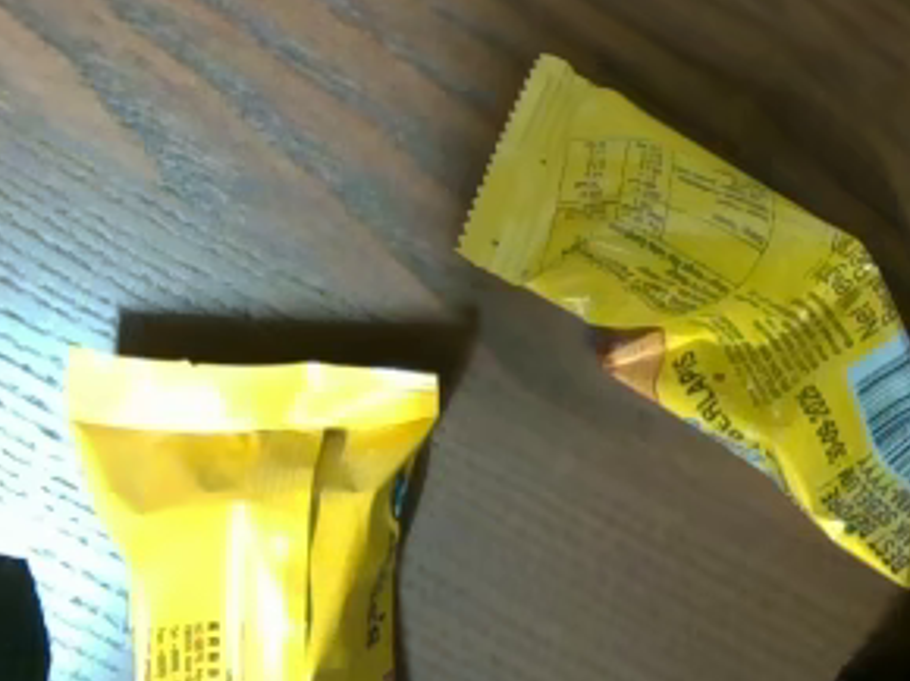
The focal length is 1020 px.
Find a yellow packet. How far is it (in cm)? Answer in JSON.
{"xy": [626, 224], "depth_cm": 16.2}
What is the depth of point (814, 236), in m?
0.173
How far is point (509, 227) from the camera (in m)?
0.158
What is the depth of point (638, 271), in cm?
16.4
